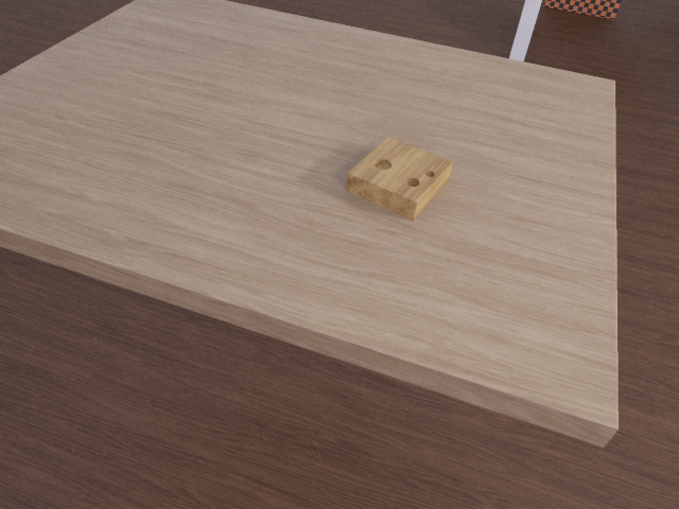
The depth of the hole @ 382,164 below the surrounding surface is 0.4 centimetres.
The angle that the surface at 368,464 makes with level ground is 0 deg.
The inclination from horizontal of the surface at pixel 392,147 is 0 deg.
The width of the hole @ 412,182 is 1.3 centimetres.
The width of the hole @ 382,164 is 1.8 centimetres.
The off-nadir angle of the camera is 46 deg.
